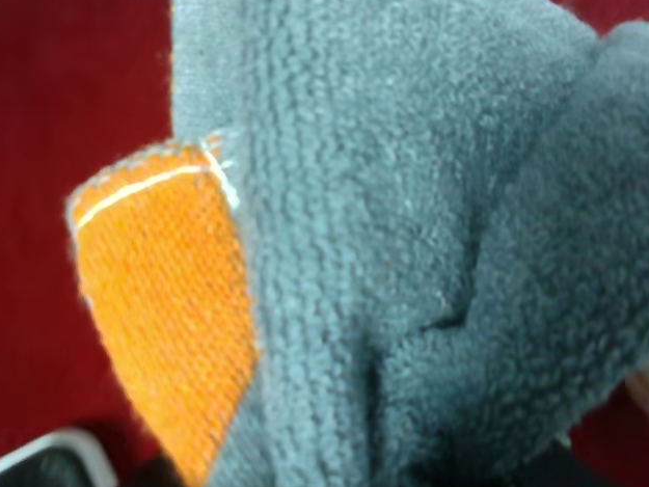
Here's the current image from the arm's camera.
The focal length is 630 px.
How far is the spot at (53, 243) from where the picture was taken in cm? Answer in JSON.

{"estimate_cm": 27.3}

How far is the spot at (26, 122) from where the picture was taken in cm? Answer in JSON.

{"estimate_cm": 27.9}

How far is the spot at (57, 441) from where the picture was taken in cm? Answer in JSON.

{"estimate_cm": 24.2}

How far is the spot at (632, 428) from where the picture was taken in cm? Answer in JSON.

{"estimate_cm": 28.8}

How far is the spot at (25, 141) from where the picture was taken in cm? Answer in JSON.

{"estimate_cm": 27.8}

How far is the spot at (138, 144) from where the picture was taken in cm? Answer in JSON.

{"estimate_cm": 28.3}

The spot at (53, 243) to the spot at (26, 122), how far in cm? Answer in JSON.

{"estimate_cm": 5.5}

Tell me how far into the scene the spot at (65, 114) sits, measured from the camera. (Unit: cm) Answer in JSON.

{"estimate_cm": 28.1}

